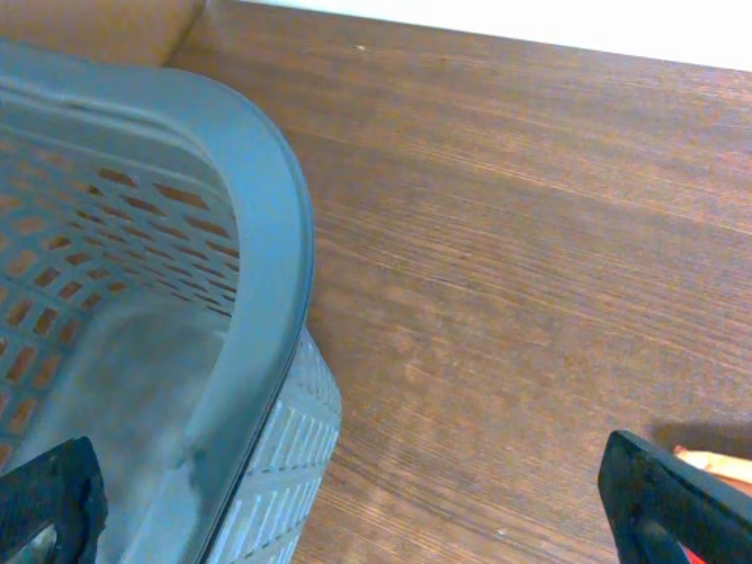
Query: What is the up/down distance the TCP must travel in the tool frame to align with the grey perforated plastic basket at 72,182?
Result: up: 0.9 centimetres
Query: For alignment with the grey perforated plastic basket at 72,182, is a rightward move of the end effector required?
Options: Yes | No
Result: No
